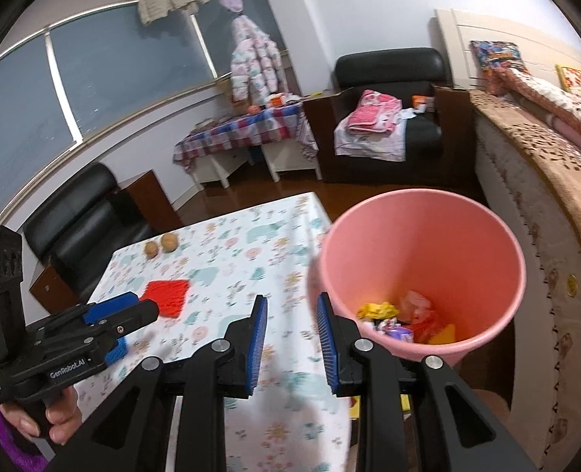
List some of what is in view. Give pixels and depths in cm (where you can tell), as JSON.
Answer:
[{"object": "red net", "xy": [168, 292]}, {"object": "bin", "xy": [424, 248], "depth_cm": 31.4}]

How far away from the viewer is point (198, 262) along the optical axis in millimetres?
369

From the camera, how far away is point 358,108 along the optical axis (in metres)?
1.188

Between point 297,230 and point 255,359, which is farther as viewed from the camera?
point 297,230

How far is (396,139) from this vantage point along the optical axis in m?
1.006

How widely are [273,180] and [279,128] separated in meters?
0.481

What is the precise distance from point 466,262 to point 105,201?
176.2 cm

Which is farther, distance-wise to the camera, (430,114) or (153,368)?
(430,114)

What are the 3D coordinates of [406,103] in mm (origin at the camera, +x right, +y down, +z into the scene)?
(718, -827, 1166)

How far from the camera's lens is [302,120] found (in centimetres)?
124.6

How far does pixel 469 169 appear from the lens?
3.037 feet

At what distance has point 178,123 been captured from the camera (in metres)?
1.839

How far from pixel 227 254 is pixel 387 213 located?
24.7 centimetres

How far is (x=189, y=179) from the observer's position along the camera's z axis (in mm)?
2077

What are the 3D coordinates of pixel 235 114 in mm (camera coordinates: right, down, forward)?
(-465, -1040, 1791)

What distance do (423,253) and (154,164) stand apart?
6.767 ft

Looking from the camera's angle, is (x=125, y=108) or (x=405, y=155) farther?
(x=125, y=108)

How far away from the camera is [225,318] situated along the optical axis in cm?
26.3
